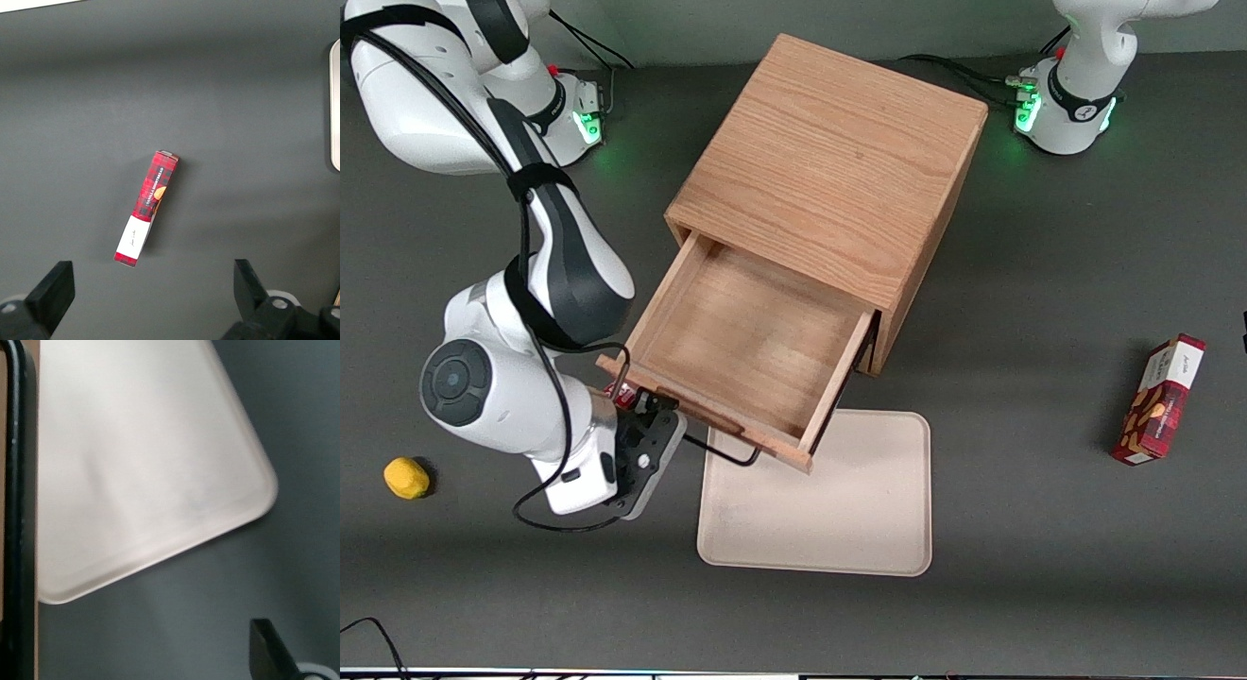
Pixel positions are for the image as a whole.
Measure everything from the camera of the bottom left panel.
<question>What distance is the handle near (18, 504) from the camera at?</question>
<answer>12.5 cm</answer>
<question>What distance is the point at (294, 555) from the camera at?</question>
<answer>38.4 cm</answer>
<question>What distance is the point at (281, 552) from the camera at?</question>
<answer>38.5 cm</answer>
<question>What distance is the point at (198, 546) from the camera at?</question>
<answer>39.0 cm</answer>
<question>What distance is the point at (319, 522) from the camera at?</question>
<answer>38.5 cm</answer>
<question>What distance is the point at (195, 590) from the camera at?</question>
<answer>38.9 cm</answer>
